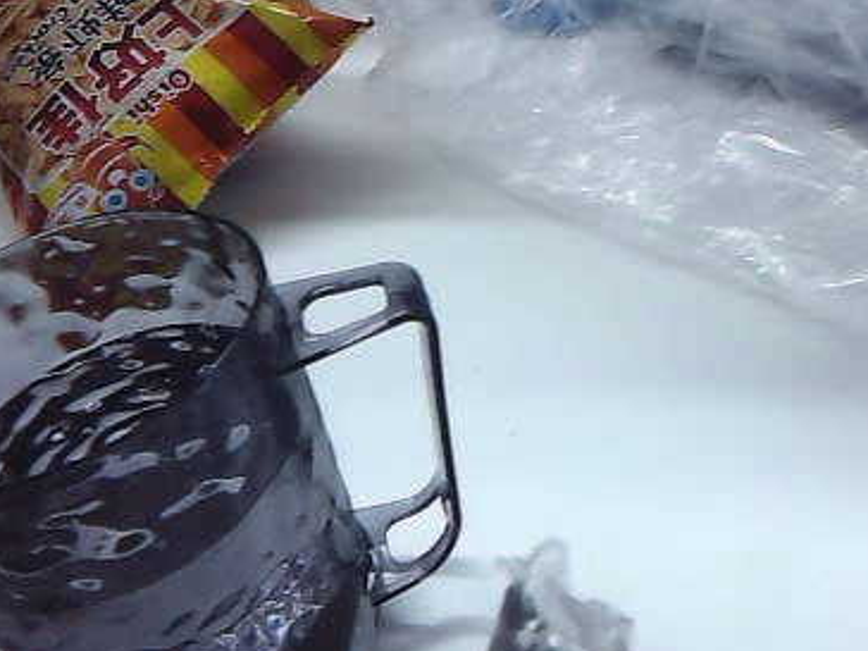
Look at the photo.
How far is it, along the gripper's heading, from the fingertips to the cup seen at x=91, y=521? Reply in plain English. To be level with the cup seen at x=91, y=521, the gripper must still advance 5.6 centimeters.
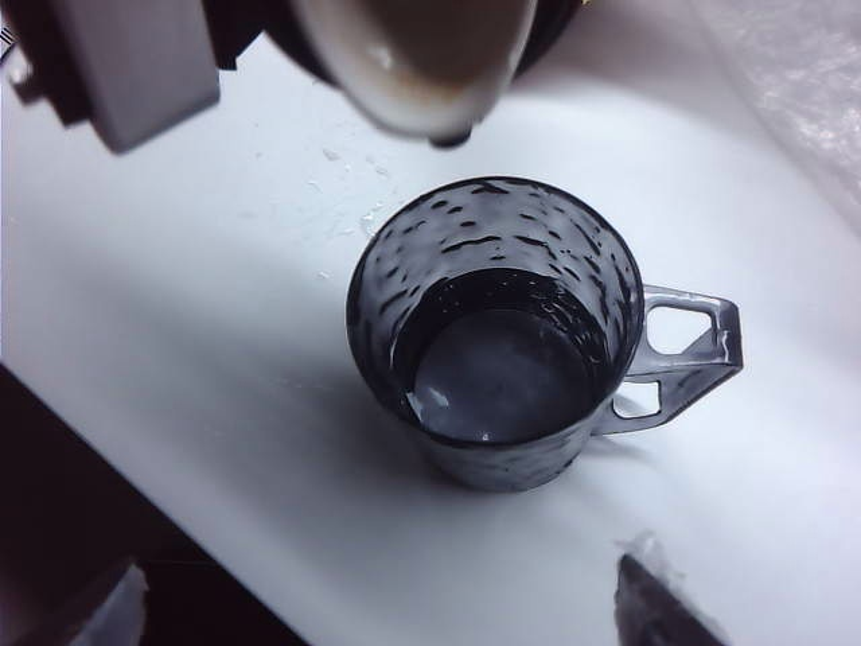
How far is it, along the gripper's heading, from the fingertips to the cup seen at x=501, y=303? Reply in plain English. To be level with the cup seen at x=501, y=303, the gripper must still advance 14.9 centimeters.
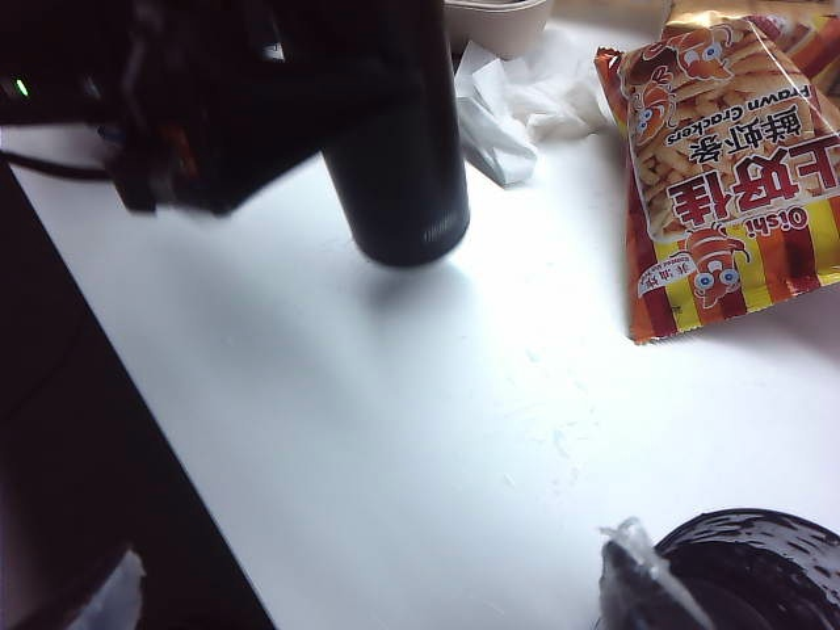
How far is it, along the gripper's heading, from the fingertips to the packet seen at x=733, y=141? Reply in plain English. To be level with the packet seen at x=733, y=141, the gripper must still advance 23.4 centimeters.
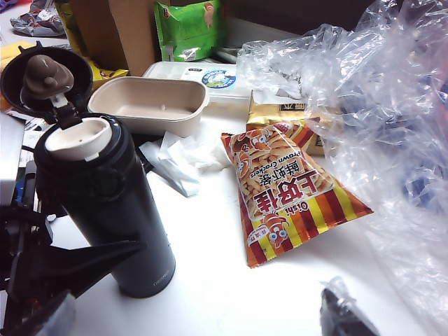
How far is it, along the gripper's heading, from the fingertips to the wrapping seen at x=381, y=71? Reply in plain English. To be level with the wrapping seen at x=381, y=71, the gripper must still advance 27.4 centimeters.
